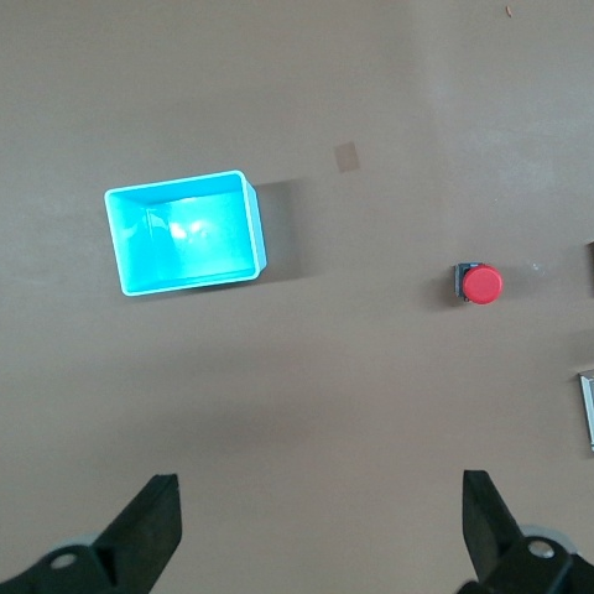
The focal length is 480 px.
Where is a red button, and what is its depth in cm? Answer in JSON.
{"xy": [483, 284], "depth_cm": 47.0}
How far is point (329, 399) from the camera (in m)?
0.568
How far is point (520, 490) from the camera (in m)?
0.573
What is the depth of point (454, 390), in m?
0.561
